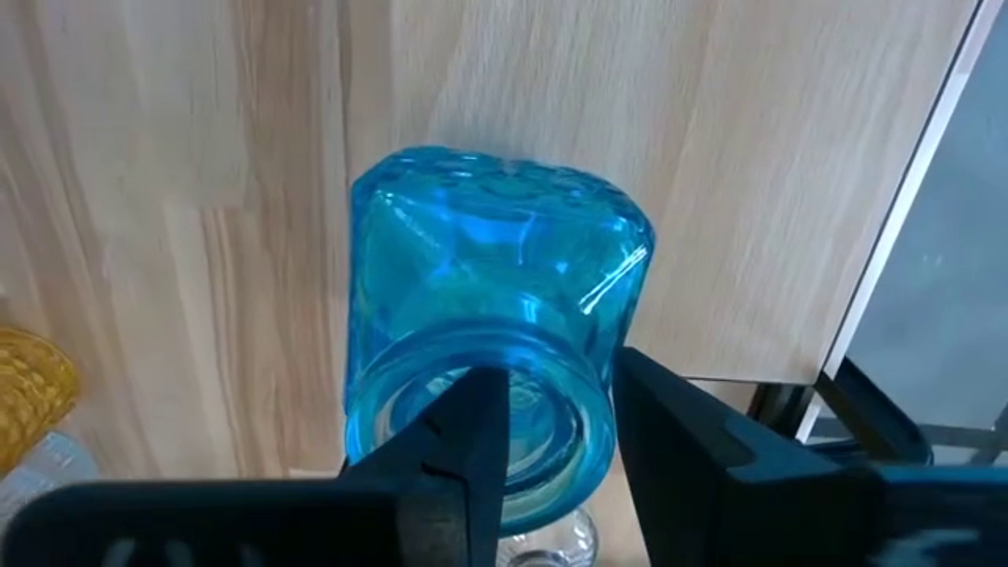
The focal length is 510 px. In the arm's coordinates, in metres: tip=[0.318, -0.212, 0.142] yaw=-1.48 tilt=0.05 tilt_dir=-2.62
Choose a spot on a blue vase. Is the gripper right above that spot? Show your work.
Blue vase: at (506, 244)
Going straight down, the gripper lands at: (563, 371)
Offset right in the picture ≈ -0.012 m
Offset up in the picture ≈ 0.021 m
Picture right, in the arm's axes = (cos(yaw), sin(yaw)) = (cos(-1.48), sin(-1.48)) = (0.091, -0.996)
Picture up, in the arm's axes = (-sin(yaw), cos(yaw)) = (0.996, 0.091)
Move = offset right × picture right + offset up × picture up = -0.012 × (0.091, -0.996) + 0.021 × (0.996, 0.091) = (0.020, 0.014) m
New position = tip + move = (0.318, -0.212) + (0.020, 0.014) = (0.338, -0.198) m
Distance to move = √(0.020² + 0.014²) = 0.024 m
Lined up (within 0.02 m)? 0.024 ≥ 0.02, so no
